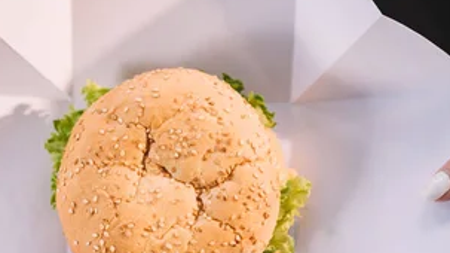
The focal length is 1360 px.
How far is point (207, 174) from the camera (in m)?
0.58
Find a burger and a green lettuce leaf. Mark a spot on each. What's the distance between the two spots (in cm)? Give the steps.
Burger: pixel (174, 188), depth: about 57.8 cm
Green lettuce leaf: pixel (275, 243), depth: about 60.9 cm
Offset across the image: about 5.3 cm
Depth offset = 60.9 - 57.8 = 3.1 cm
Distance = sqrt(offset across the image^2 + depth offset^2) = sqrt(5.3^2 + 3.1^2) = 6.1 cm
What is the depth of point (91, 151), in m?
0.59
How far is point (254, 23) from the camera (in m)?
0.66
